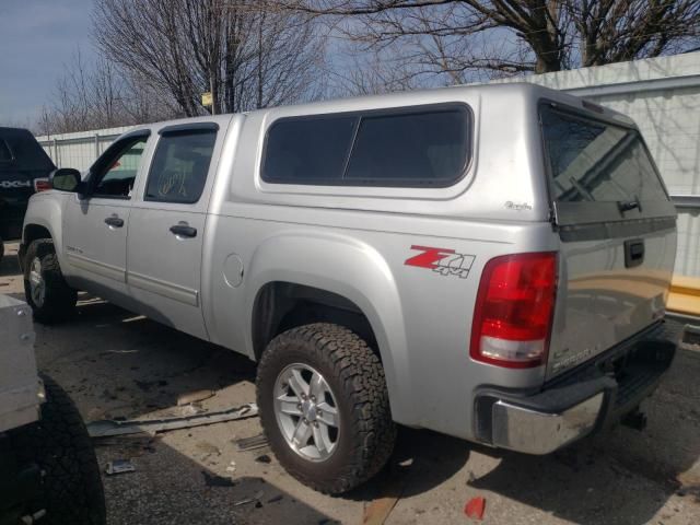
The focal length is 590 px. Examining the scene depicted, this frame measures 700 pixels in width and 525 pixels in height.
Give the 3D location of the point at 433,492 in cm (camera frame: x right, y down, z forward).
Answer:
(43, 118, 301)

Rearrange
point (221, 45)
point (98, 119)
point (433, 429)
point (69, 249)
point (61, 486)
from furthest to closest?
1. point (98, 119)
2. point (221, 45)
3. point (69, 249)
4. point (433, 429)
5. point (61, 486)

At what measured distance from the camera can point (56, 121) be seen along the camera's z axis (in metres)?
25.0

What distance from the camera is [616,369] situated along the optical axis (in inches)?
116

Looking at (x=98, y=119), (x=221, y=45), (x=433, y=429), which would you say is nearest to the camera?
(x=433, y=429)

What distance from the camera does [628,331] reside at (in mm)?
2914

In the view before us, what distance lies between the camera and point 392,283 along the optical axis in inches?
99.3

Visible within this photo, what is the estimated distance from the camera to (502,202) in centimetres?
233

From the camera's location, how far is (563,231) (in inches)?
90.4

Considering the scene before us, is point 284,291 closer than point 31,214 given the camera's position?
Yes

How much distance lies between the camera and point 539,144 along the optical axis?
2359mm

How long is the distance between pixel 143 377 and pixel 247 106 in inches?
396

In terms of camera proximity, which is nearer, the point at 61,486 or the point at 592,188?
the point at 61,486

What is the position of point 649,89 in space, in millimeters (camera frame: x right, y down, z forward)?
(2876, -1667, 5668)

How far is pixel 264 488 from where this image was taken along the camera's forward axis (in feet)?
9.91

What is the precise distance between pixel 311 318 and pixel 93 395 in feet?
6.12

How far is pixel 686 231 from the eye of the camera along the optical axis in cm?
566

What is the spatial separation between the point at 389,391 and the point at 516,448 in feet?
1.97

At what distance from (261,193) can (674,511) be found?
2.67 m

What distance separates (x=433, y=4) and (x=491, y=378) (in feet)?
30.5

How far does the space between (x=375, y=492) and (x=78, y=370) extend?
8.96 ft

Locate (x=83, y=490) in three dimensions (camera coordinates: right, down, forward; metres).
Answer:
(-0.95, 0.81, 2.09)

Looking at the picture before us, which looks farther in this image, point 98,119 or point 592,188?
point 98,119
